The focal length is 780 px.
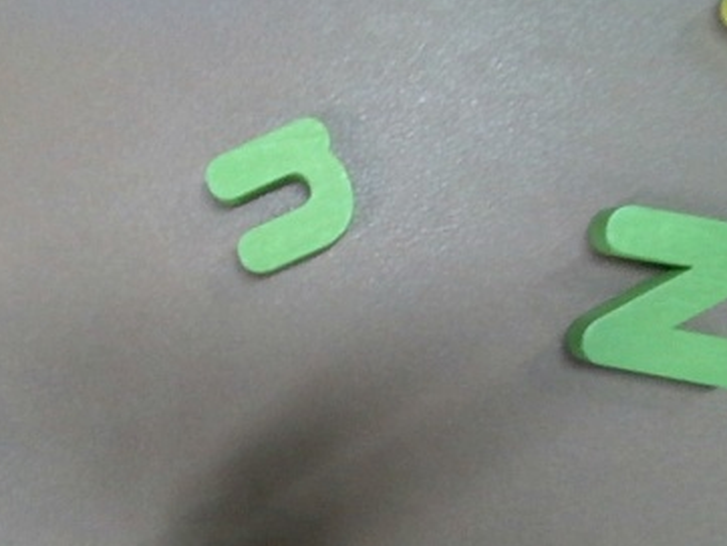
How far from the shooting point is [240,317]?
5.89 inches

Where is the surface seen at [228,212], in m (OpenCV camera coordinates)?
(-0.026, -0.011, 0.150)

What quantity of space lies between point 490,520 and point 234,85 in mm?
97

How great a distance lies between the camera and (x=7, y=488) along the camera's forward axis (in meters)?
0.146

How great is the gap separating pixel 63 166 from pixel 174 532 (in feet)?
0.247

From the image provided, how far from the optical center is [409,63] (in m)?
0.152

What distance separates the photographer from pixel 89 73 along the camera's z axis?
14.8 centimetres

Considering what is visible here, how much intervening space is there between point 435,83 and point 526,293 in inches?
1.69

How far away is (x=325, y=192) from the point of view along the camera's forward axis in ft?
0.473

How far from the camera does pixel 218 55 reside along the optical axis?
0.492 feet

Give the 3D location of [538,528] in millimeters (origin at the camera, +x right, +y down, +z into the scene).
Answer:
(34, 50, 153)

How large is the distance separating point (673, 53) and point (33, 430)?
0.141 metres

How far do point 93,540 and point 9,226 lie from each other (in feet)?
0.212

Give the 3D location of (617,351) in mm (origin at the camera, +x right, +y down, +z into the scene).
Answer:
(46, 15, 147)

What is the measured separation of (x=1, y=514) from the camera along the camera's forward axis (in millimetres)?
146

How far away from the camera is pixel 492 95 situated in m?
0.153

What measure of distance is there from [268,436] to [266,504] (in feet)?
0.045

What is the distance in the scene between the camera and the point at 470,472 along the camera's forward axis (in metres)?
0.152
